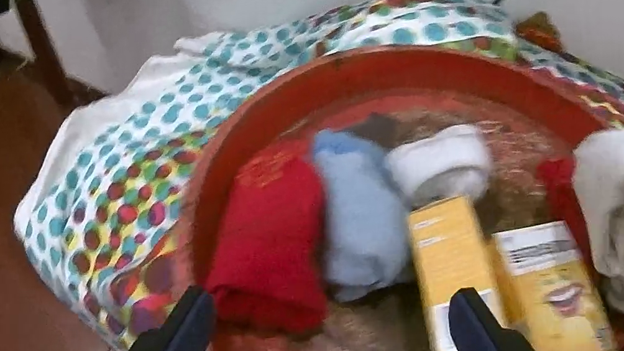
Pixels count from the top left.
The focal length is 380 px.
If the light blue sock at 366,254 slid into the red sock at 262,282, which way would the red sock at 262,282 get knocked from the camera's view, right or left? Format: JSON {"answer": "left"}
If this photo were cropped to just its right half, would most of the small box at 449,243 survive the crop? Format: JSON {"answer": "yes"}
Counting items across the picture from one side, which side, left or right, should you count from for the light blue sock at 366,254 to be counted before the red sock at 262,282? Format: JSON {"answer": "right"}
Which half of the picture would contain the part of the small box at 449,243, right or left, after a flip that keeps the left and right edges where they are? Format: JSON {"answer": "right"}
